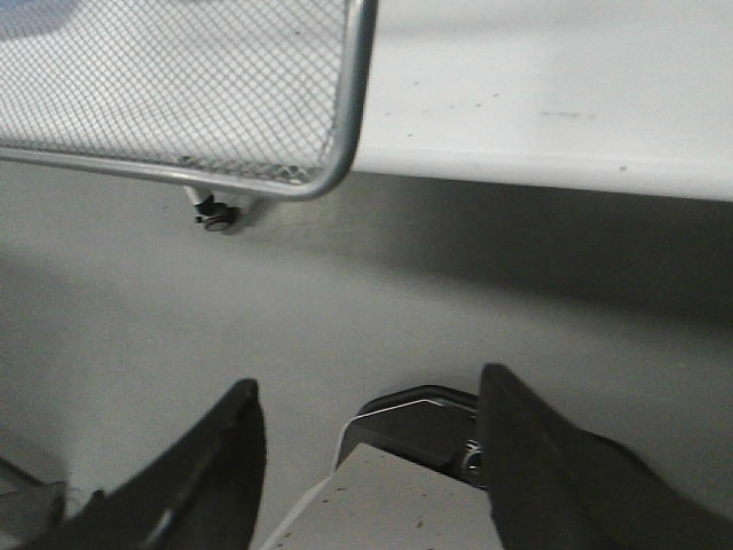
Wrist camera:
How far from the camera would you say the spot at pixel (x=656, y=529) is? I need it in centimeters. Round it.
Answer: 6cm.
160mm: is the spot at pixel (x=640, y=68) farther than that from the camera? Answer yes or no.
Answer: Yes.
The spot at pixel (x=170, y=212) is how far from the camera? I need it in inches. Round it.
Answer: 57in.
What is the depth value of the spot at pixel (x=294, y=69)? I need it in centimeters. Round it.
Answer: 30cm.
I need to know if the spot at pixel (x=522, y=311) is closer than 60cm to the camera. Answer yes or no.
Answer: No.
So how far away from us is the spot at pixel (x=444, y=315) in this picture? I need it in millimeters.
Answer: 1063mm.
